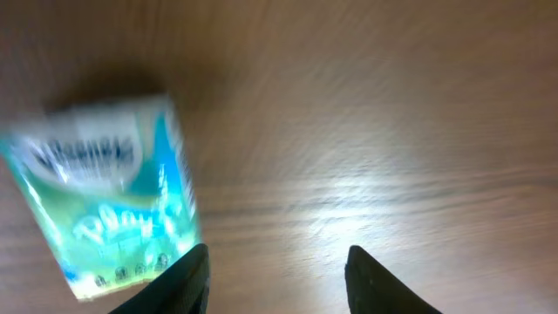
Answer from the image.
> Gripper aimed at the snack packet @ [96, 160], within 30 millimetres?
nope
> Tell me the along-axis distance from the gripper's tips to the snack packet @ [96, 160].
Looks like 8 millimetres.
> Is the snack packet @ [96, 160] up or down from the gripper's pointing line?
Move the gripper up.
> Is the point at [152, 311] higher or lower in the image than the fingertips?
The point at [152, 311] is lower in the image.
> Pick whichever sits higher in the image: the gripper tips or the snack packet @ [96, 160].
In the image, the snack packet @ [96, 160] appears higher than the gripper tips.
